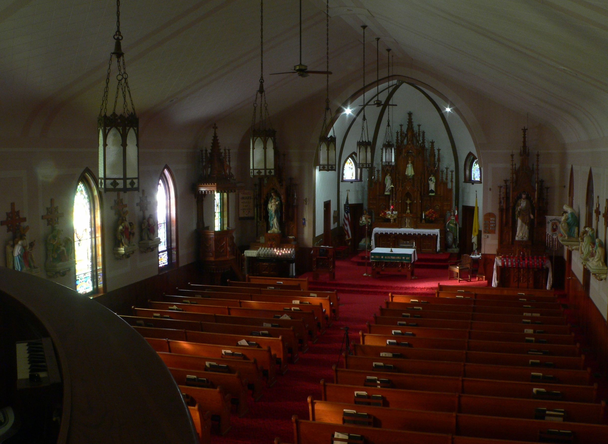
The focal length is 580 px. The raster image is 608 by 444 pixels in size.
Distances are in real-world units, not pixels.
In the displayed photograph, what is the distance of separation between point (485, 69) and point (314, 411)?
7.97m

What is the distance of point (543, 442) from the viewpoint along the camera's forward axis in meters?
5.37

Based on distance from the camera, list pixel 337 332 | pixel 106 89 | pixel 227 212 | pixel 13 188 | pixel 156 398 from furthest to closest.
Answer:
pixel 227 212 → pixel 337 332 → pixel 13 188 → pixel 106 89 → pixel 156 398

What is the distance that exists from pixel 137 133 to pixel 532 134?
44.6 feet

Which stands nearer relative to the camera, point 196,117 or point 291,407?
point 291,407

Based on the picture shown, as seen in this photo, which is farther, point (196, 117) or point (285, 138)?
point (285, 138)

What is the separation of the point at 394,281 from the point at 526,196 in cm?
458

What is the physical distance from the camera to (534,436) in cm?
554

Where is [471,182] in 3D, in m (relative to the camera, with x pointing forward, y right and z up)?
(21.50, 6.24, 1.49)

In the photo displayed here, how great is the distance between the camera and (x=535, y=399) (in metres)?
6.35

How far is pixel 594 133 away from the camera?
11438mm

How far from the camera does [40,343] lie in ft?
7.04

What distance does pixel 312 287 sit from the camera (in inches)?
664

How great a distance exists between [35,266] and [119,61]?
513 cm

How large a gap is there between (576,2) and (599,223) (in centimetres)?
755

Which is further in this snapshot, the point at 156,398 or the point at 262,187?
the point at 262,187

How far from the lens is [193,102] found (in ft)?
45.2

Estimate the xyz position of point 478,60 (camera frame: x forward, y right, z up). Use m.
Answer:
(10.69, 3.24, 2.99)

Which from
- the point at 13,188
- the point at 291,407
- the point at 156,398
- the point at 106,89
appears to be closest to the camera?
the point at 156,398

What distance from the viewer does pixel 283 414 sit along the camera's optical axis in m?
7.90

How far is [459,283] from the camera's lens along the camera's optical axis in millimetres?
17109

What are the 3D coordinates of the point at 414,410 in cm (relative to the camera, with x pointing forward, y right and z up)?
(586, 112, -192)

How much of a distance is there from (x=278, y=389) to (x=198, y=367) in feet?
4.67
